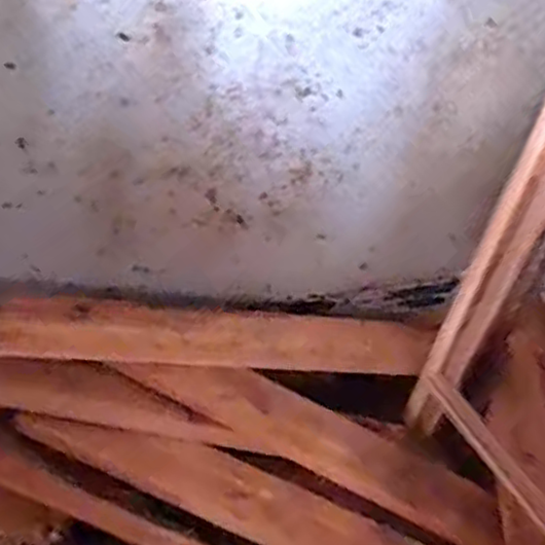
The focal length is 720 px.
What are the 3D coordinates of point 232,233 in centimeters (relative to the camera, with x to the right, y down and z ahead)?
(-3.5, -3.4, 64.1)

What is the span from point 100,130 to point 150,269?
0.468 ft

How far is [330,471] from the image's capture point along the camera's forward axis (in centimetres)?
62.1

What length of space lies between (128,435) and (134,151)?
0.772ft

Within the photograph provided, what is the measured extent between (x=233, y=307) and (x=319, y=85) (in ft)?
0.716

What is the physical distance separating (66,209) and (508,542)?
1.474 ft

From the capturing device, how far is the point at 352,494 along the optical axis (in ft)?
2.014

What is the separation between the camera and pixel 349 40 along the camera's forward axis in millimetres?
540

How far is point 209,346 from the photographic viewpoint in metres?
0.639

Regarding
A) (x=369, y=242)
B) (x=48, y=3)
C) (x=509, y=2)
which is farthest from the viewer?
(x=369, y=242)

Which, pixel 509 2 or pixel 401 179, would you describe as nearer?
pixel 509 2

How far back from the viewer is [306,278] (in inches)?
27.02

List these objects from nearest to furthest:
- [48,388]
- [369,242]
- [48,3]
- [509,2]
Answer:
[48,3] < [509,2] < [48,388] < [369,242]

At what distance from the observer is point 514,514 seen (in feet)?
1.936

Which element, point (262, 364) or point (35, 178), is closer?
point (35, 178)

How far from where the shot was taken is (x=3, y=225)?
0.591 m

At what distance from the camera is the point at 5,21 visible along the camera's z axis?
1.629 ft

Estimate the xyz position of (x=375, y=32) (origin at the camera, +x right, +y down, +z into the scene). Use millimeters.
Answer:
(79, -184, 540)

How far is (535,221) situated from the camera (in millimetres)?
591

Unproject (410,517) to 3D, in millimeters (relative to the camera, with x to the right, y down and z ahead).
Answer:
(116, 205, 604)

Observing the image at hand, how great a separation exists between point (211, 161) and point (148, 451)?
0.247 meters

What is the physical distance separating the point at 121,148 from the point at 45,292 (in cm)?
14.7
